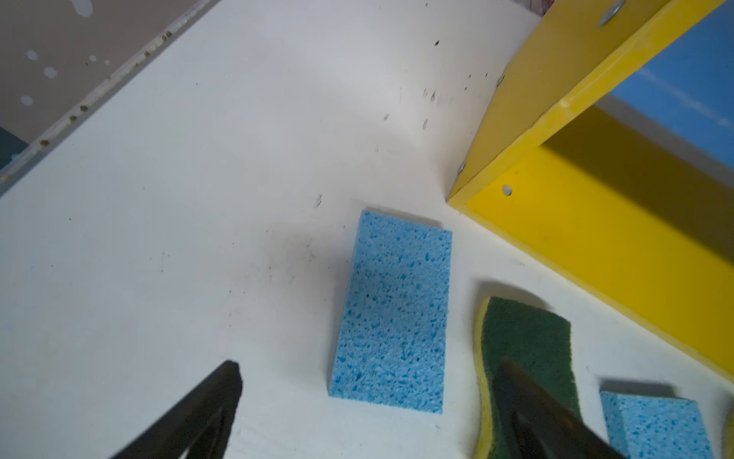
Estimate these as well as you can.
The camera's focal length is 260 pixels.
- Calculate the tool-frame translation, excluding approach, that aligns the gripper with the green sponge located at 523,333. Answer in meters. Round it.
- Right by 0.12 m, down by 0.06 m
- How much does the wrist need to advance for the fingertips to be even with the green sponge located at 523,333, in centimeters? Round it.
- About 7 cm
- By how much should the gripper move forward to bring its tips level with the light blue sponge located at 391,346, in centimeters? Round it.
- About 6 cm
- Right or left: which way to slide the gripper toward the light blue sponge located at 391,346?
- Right
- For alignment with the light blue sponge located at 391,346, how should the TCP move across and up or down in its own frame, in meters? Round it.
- Right by 0.02 m, down by 0.06 m
